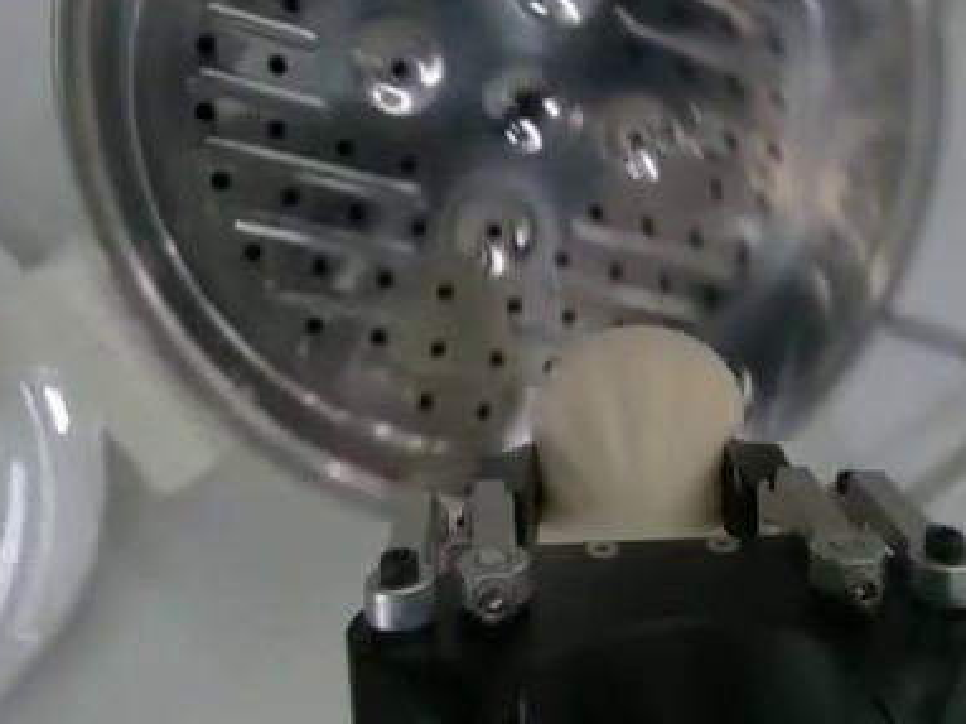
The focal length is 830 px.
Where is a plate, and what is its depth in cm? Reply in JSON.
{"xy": [16, 553], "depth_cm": 42.7}
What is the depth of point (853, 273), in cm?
32.3
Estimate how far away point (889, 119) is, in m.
0.324
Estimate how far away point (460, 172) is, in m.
0.325
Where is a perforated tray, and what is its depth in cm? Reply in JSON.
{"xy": [498, 124], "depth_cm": 32.7}
